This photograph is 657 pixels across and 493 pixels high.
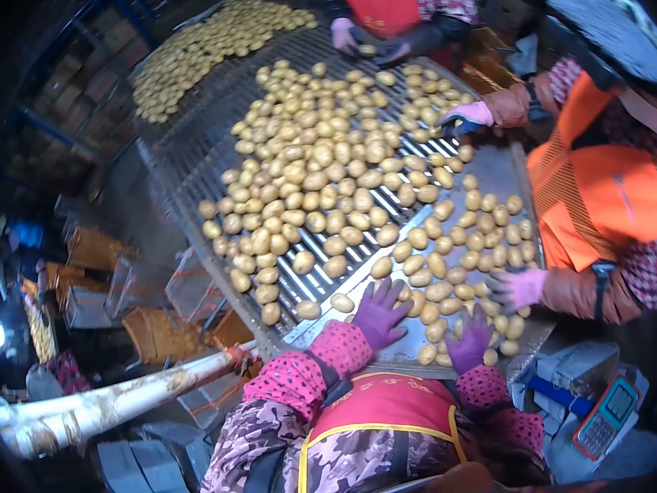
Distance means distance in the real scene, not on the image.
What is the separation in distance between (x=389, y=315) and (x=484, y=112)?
0.537 m

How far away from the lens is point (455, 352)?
0.470 m

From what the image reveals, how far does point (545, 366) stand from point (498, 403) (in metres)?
0.816

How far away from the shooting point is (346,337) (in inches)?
17.89

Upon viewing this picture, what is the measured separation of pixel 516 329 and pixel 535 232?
0.272 metres

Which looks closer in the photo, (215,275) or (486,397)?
(486,397)

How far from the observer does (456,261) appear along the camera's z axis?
2.035 feet

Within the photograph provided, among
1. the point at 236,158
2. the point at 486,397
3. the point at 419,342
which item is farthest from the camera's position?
the point at 236,158

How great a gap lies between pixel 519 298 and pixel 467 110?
1.577ft

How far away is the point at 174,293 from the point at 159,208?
1.046 m

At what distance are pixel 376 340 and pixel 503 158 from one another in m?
0.642

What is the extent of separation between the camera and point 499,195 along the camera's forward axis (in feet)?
1.886

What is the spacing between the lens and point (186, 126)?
0.805 metres

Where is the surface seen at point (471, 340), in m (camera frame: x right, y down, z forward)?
(0.313, 0.207, 0.465)

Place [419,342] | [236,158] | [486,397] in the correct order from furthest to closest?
[236,158] → [419,342] → [486,397]

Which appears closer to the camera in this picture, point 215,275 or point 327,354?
point 327,354

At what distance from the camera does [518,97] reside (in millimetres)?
396

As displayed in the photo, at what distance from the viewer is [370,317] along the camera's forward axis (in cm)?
51.9

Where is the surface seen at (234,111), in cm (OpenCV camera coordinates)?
(-35.7, -50.1, 80.0)

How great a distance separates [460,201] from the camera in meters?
0.620

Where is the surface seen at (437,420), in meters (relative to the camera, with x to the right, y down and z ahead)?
(0.135, 0.220, 0.242)

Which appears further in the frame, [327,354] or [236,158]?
[236,158]

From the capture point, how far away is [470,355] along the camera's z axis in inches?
17.69
